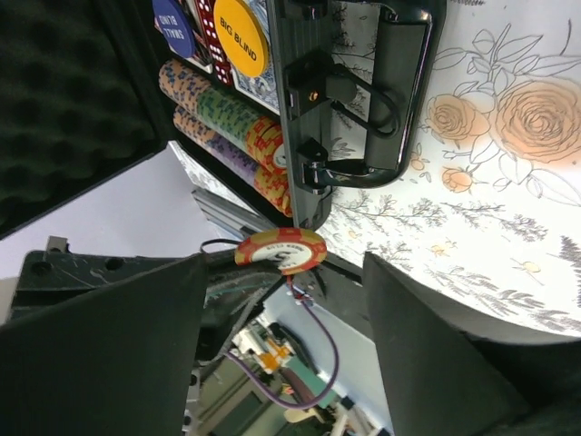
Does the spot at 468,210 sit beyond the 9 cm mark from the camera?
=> yes
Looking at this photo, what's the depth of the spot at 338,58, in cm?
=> 21.6 cm
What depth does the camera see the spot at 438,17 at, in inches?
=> 5.8 in
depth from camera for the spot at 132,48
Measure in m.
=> 0.329 m
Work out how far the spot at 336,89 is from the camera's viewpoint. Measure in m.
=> 0.198 m
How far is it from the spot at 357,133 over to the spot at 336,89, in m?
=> 0.055 m
